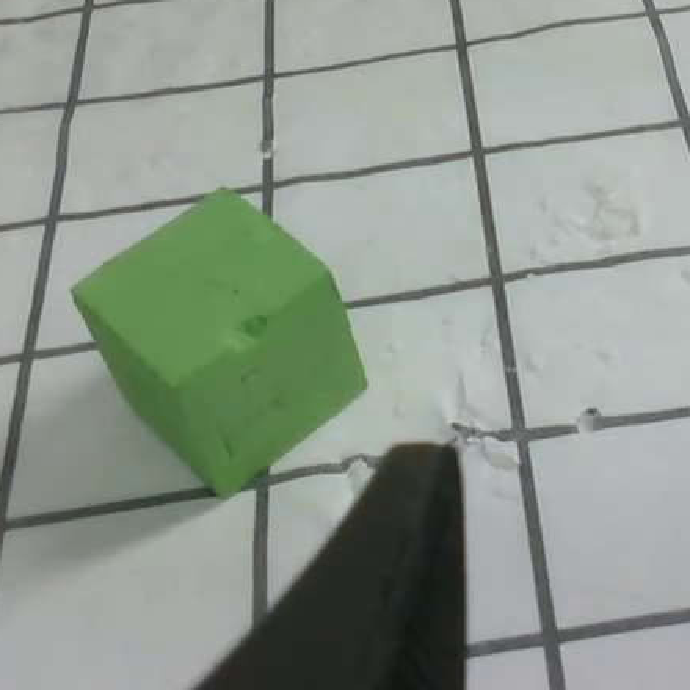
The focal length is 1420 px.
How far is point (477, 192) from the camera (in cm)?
31.8
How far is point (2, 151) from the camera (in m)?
0.345
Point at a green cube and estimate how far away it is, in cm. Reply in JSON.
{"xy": [223, 342], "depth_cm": 24.5}
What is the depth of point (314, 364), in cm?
26.3
